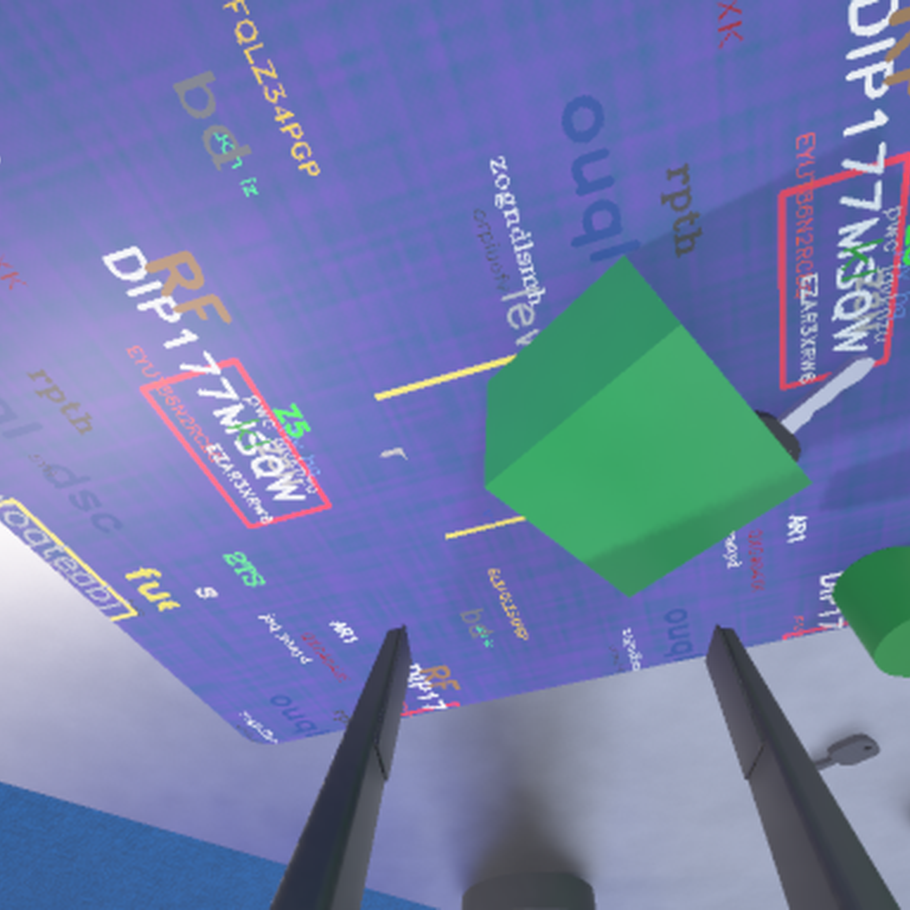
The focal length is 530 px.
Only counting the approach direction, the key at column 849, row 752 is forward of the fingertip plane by 4.7 cm.
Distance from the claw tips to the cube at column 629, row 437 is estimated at 6.9 cm.
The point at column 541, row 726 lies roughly 12.3 cm from the fingertips.
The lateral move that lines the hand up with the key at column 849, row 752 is 15.0 cm to the right.
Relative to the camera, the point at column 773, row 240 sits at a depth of 12.4 cm.
